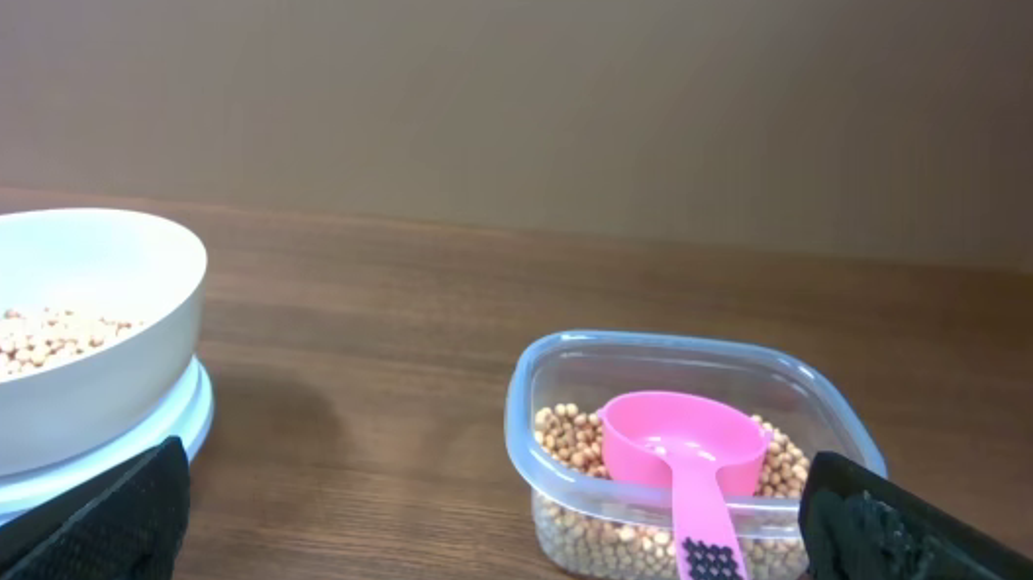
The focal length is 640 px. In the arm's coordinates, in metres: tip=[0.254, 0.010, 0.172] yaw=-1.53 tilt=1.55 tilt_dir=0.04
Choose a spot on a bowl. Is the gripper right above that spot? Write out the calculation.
Bowl: pixel (36, 316)
Going straight down, the gripper lands: below the picture
Error right in the picture ~ -0.245 m
Error up in the picture ~ 0.221 m
Picture right, in the arm's axes = (cos(yaw), sin(yaw)) = (cos(-1.53), sin(-1.53)) = (0.041, -0.999)
Picture up, in the arm's axes = (-sin(yaw), cos(yaw)) = (0.999, 0.041)
Move = error right * picture right + error up * picture up = -0.245 * (0.041, -0.999) + 0.221 * (0.999, 0.041) = (0.211, 0.254) m
Target = tip + move = (0.254, 0.010) + (0.211, 0.254) = (0.465, 0.264) m
Length of the move = sqrt(0.211**2 + 0.254**2) = 0.330 m
Lined up (within 0.02 m)? 0.330 >= 0.02, so no
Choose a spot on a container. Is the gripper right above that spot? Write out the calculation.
Container: pixel (612, 539)
Going straight down, the gripper lands: below the picture
Error right in the picture ~ 0.057 m
Error up in the picture ~ 0.114 m
Picture right, in the arm's axes = (cos(yaw), sin(yaw)) = (cos(-1.53), sin(-1.53)) = (0.041, -0.999)
Picture up, in the arm's axes = (-sin(yaw), cos(yaw)) = (0.999, 0.041)
Move = error right * picture right + error up * picture up = 0.057 * (0.041, -0.999) + 0.114 * (0.999, 0.041) = (0.116, -0.052) m
Target = tip + move = (0.254, 0.010) + (0.116, -0.052) = (0.370, -0.042) m
Length of the move = sqrt(0.116**2 + (-0.052)**2) = 0.127 m
Lined up (within 0.02 m)? 0.127 >= 0.02, so no
